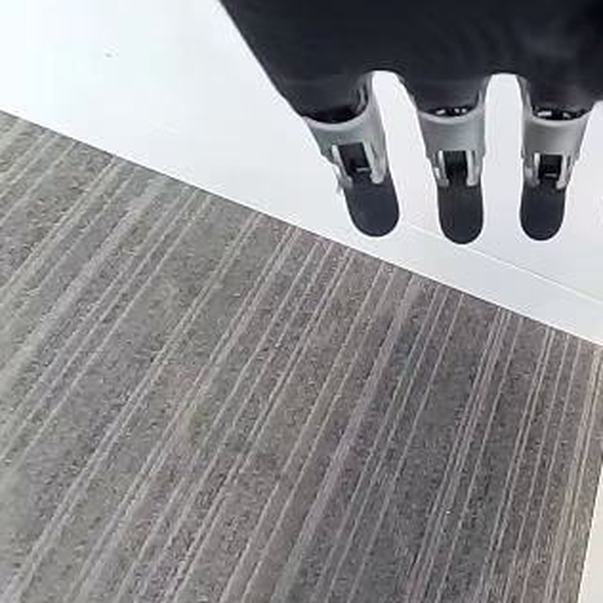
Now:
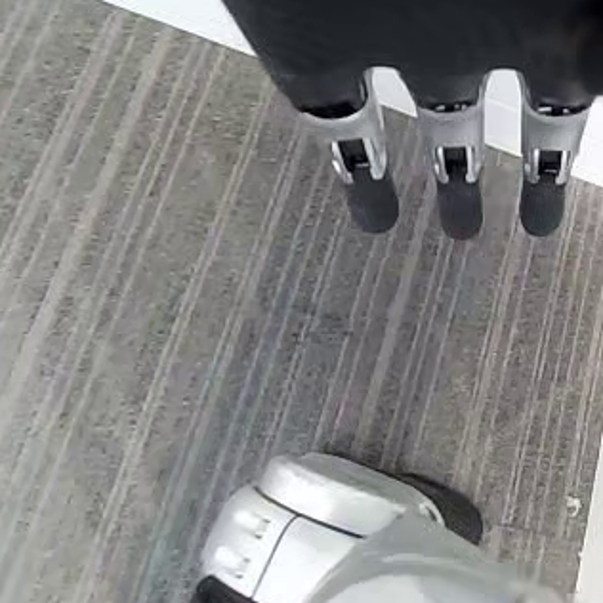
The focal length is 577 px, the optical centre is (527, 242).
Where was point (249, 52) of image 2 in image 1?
[233, 195]
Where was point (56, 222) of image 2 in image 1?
[1, 342]
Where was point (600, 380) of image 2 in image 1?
[571, 554]
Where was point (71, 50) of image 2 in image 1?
[66, 190]
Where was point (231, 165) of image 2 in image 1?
[193, 297]
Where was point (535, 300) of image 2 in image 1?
[498, 450]
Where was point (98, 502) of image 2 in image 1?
out of view
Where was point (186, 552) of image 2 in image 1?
out of view
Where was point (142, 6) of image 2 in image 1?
[141, 154]
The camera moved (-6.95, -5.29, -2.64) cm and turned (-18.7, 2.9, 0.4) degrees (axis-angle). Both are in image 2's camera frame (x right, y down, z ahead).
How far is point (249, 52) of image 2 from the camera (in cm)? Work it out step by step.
Match in image 1: (233, 195)
Lens distortion: small
Corrected for the turn = (233, 195) rotated by (18.7, -2.9, -0.4) degrees = (166, -9)
Disparity in x = 166 - 249 = -83 px
Pixels from centre = 166 - 527 = -361 px
Depth = (focal length * move right - pixels from centre * move ahead) / disparity = (577 * (-6.95) - (-361) * (-2.64)) / (-83) = (-4010.15 - 953.04) / (-83) = -4963.19 / (-83) = 59.8 cm
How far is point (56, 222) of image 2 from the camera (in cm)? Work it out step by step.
Match in image 1: (1, 342)
Lens distortion: small
Corrected for the turn = (1, 342) rotated by (18.7, -2.9, -0.4) degrees = (-53, 156)
Disparity in x = -53 - 56 = -109 px
Pixels from centre = -53 - 527 = -580 px
Depth = (focal length * move right - pixels from centre * move ahead) / disparity = (577 * (-6.95) - (-580) * (-2.64)) / (-109) = (-4010.15 - 1531.2) / (-109) = -5541.35 / (-109) = 50.8 cm
